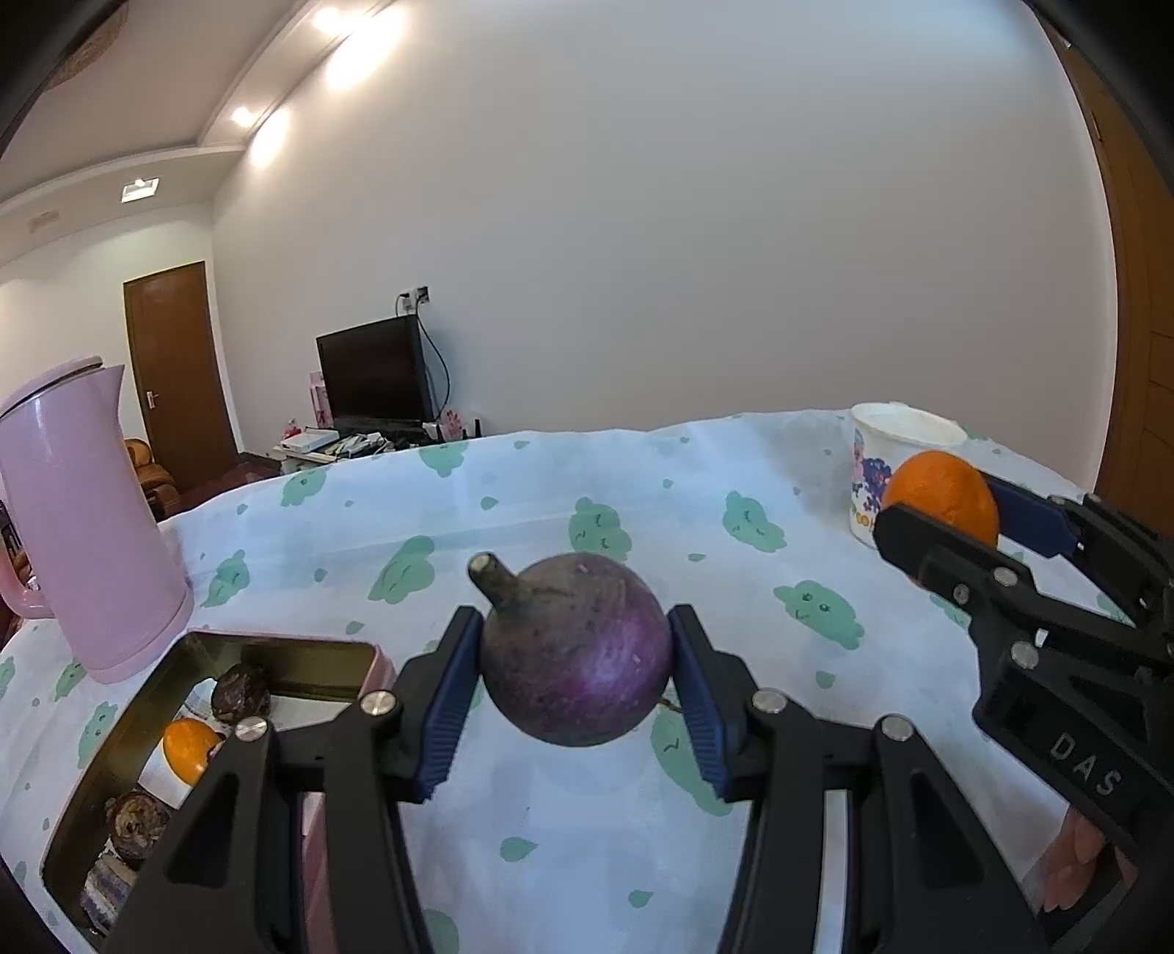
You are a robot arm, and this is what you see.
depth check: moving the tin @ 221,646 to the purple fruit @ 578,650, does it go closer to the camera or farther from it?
Closer
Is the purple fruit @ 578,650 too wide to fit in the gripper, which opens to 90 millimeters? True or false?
False
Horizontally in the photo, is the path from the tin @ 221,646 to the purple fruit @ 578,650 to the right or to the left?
Right
